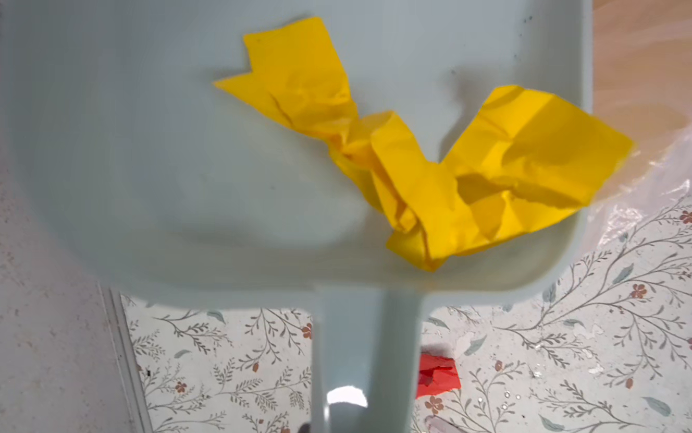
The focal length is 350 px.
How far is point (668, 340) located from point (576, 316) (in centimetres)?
9.3

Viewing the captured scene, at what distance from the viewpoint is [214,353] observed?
1.413ft

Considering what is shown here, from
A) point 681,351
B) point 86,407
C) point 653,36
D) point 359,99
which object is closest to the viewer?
point 359,99

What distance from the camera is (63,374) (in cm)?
42.6

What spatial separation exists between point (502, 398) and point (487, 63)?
372 mm

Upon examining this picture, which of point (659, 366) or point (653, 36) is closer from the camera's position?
point (653, 36)

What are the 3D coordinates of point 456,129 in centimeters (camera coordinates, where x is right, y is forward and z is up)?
(3.6, 11.6, 2.6)

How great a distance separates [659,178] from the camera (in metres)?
0.14

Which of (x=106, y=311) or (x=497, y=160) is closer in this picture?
(x=497, y=160)

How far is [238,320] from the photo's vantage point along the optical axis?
430 millimetres

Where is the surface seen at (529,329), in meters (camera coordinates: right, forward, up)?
(0.203, 0.378, -0.118)

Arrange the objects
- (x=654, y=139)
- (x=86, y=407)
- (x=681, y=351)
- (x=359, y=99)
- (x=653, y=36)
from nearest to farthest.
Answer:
1. (x=359, y=99)
2. (x=654, y=139)
3. (x=653, y=36)
4. (x=681, y=351)
5. (x=86, y=407)

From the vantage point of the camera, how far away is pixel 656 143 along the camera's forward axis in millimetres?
136

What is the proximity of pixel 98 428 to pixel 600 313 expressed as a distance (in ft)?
2.04

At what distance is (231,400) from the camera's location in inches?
16.60

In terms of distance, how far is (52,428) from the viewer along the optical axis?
1.288 feet

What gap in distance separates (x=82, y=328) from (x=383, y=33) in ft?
1.80

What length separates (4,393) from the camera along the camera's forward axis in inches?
14.28

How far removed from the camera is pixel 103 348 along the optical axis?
48.8 cm

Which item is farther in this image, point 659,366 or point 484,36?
point 659,366

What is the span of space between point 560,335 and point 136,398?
0.52m

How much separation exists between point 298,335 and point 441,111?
357 millimetres

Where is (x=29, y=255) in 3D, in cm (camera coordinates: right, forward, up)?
(-39.0, 43.9, -4.6)
